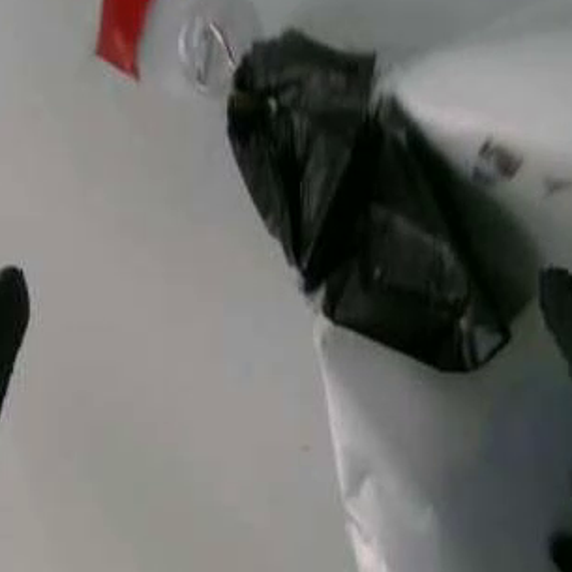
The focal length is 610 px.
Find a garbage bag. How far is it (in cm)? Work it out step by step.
Position in the image: (338, 167)
Edges: (285, 254), (436, 163)
Size in the image = √((436 - 285)² + (254 - 163)²) = 176 px
True size ≈ 6.0 cm
Distance from the camera = focal length · true size / size in the image = 610 · 6.0 / 176 = 20.8 cm
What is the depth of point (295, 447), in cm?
31.8
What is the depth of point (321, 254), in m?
0.217
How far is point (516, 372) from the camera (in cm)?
21.4
